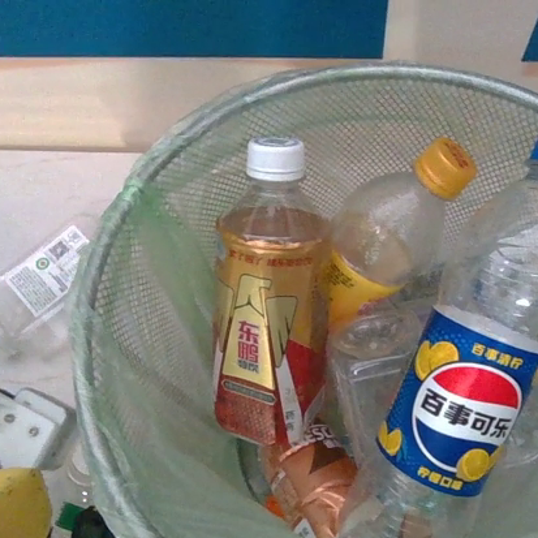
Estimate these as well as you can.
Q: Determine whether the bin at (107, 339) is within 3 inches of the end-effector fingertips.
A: Nope
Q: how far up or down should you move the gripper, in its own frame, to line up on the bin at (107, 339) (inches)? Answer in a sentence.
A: The TCP, moving up or down in the gripper's frame to center on the bin at (107, 339), needs to go 1.4 inches down.
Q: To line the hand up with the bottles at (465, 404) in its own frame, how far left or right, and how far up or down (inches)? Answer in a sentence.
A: The in-plane displacement from the gripper axis to the bottles at (465, 404) amounts to 2.9 inches right and 2.6 inches down.
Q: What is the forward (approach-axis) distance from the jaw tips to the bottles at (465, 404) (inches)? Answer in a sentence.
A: The remaining forward travel before the fingers are even with the bottles at (465, 404) is 4.6 inches.
